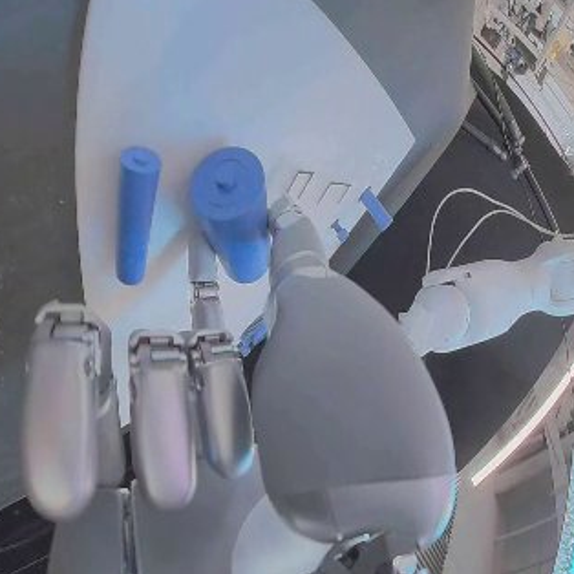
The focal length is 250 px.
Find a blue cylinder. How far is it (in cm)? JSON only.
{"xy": [139, 167], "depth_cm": 7.2}
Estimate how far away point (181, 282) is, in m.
0.165
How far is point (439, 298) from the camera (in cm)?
32.6
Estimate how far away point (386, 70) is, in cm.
13.7
